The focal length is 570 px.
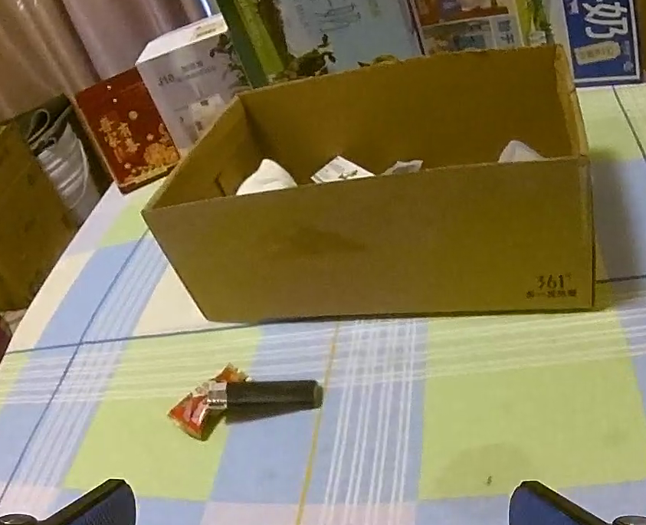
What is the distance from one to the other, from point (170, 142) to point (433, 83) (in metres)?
0.407

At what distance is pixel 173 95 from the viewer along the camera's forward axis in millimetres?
710

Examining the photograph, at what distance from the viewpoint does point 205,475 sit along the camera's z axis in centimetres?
38.1

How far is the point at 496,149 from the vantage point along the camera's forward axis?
0.549m

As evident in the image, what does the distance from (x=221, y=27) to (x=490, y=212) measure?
46.2cm

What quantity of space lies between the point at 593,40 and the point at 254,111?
415mm

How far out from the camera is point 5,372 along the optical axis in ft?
1.876

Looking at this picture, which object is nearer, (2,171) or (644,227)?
(644,227)

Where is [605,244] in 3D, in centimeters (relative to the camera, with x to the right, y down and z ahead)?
(23.3, -2.1, 43.6)

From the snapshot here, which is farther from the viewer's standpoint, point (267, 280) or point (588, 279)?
point (267, 280)

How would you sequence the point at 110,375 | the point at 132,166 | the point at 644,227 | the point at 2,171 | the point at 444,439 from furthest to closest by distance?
1. the point at 2,171
2. the point at 132,166
3. the point at 110,375
4. the point at 644,227
5. the point at 444,439

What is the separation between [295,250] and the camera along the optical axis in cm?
42.4

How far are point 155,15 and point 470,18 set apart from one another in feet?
3.895

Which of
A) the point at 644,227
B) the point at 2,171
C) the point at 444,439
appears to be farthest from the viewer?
the point at 2,171

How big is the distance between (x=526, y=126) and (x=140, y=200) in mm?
515

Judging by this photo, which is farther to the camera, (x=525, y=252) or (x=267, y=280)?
(x=267, y=280)

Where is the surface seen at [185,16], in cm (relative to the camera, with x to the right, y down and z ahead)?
(-39.2, -72.7, 153.2)

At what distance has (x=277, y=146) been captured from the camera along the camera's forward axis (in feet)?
2.032

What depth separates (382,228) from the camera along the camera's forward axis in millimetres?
389

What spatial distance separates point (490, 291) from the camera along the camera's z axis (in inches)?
15.85

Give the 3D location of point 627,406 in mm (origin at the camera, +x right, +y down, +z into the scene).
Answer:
(194, 85, 317)

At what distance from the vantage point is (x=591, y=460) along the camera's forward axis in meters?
0.299

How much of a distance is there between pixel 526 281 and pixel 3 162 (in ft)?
4.499
